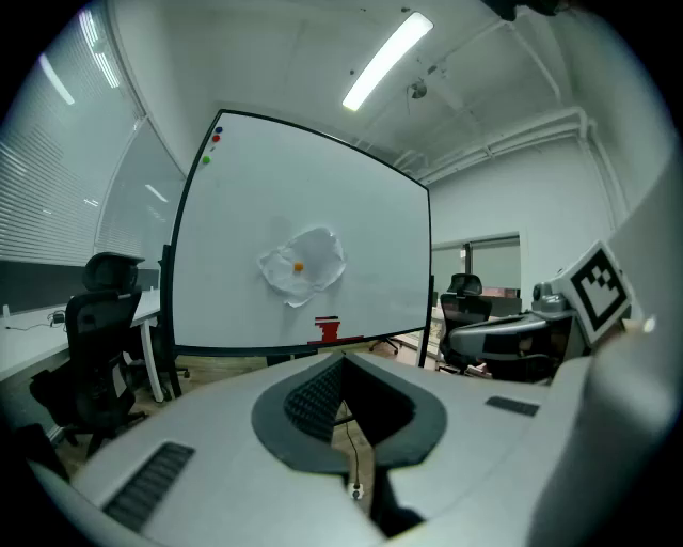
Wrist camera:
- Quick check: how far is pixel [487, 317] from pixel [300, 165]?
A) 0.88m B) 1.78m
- B) 1.78m
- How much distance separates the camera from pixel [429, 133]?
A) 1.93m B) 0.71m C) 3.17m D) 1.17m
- A) 1.93m
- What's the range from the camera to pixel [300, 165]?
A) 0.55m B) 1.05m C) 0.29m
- A) 0.55m
